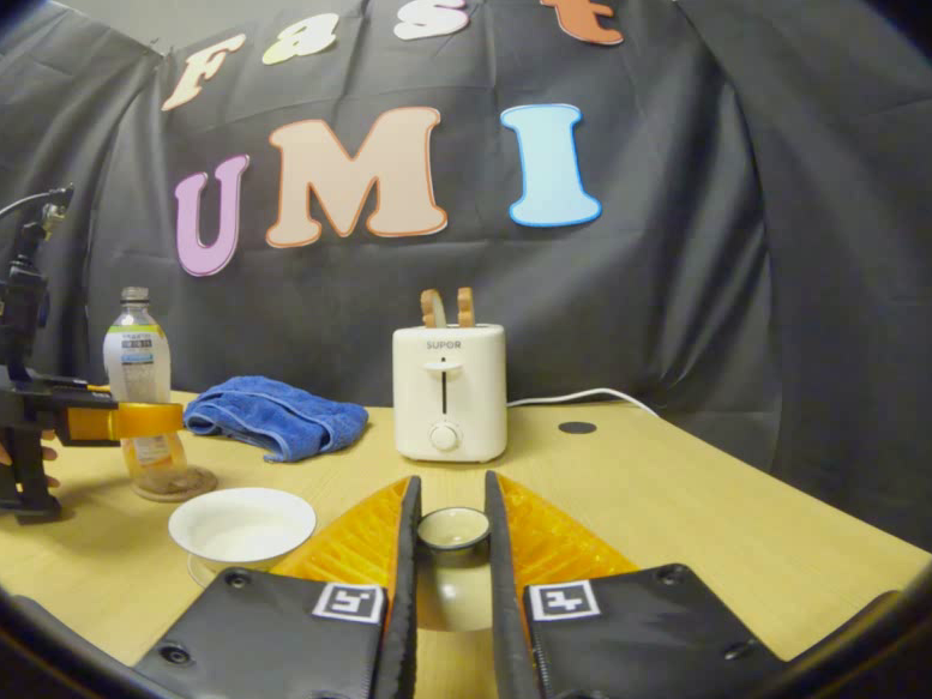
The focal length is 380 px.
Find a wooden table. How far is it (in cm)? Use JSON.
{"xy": [708, 507], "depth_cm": 25.5}
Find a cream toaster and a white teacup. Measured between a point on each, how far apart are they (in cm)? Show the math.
Cream toaster: at (449, 393), depth ≈ 42.6 cm
White teacup: at (242, 525), depth ≈ 17.9 cm
Gap across the image ≈ 13.3 cm
Depth gap = 42.6 - 17.9 = 24.7 cm
Total distance = √(gap across the image² + depth gap²) = √(13.3² + 24.7²) = 28.1 cm
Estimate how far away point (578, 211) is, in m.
0.709
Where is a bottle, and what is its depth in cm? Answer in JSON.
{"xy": [137, 363], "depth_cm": 25.2}
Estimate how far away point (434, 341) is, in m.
0.426
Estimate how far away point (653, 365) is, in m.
0.691
